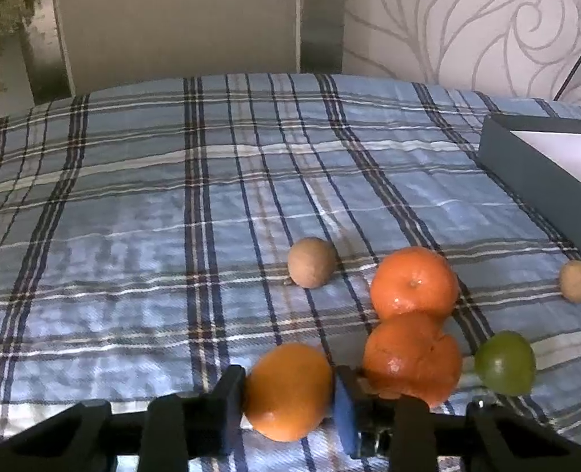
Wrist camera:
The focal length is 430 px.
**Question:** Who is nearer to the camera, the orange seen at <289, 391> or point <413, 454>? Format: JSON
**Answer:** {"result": "point <413, 454>"}

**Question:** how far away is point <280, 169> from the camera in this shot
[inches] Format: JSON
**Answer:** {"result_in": 12}

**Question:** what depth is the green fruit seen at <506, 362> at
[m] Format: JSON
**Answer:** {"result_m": 0.15}

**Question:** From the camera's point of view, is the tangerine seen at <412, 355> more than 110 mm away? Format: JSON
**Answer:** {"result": true}

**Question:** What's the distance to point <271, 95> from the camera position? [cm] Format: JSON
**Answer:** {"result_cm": 38}

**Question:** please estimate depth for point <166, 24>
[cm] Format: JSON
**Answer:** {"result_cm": 45}

